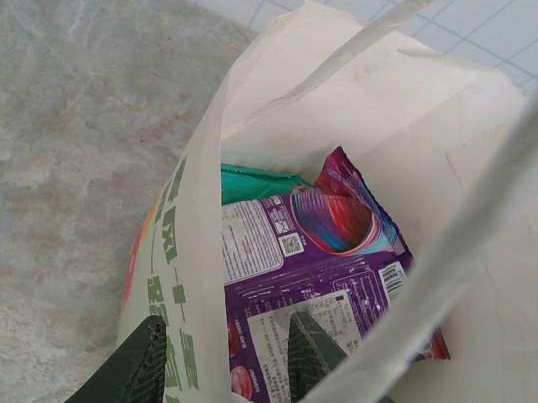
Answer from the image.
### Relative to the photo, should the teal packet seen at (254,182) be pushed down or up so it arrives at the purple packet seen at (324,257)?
down

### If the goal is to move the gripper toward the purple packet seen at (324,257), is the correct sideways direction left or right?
right

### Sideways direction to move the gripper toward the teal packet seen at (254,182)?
right

